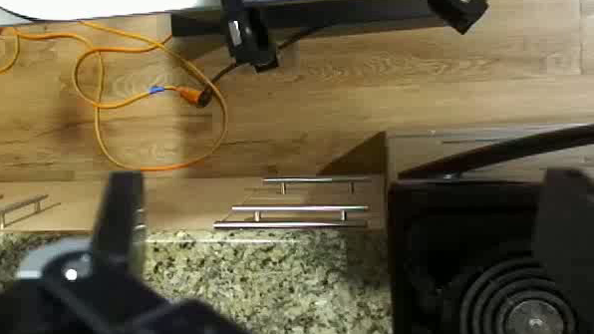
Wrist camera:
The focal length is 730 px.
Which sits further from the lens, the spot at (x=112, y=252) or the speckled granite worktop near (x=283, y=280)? the speckled granite worktop near (x=283, y=280)
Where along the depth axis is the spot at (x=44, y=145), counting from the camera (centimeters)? approx. 181.0 centimeters
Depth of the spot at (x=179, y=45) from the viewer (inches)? approx. 68.4 inches
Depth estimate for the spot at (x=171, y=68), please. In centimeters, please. approx. 174.8 centimeters
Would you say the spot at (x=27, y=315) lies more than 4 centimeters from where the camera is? yes
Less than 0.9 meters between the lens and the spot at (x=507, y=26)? no
